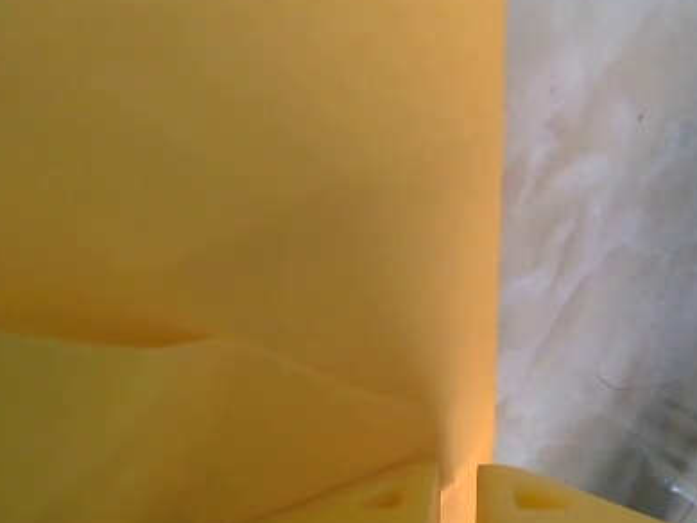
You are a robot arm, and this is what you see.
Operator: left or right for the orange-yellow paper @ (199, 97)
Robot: left
